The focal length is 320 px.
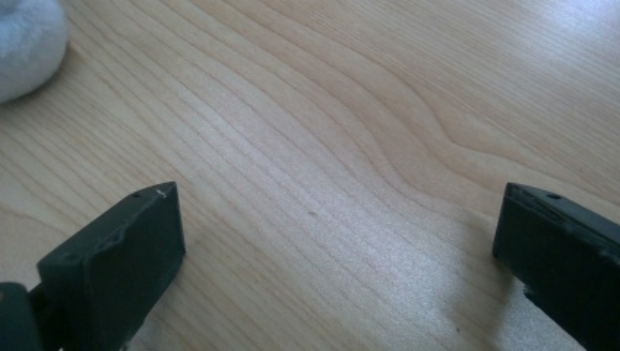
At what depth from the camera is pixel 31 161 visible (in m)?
0.112

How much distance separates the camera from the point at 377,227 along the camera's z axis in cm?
10.1

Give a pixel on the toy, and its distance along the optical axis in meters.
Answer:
[25,44], 0.105 meters

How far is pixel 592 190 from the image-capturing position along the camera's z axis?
10.6cm

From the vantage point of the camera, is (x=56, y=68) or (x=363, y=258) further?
(x=56, y=68)

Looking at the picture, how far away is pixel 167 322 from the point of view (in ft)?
0.292

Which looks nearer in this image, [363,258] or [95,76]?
[363,258]

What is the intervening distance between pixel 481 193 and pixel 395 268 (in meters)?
0.040

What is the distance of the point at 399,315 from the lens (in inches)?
3.53

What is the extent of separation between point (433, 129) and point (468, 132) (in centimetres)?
1.3

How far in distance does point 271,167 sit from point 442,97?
0.236 feet

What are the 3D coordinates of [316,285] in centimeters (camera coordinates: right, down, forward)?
(0.2, 3.3, 9.3)

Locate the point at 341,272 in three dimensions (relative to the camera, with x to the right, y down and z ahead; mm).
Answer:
(10, 29, 95)

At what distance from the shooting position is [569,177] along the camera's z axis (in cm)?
10.8

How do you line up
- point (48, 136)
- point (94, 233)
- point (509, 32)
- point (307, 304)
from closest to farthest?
point (94, 233)
point (307, 304)
point (48, 136)
point (509, 32)

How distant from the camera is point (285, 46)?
13.6 centimetres

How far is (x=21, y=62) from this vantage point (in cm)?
10.6

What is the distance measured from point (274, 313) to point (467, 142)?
88 mm
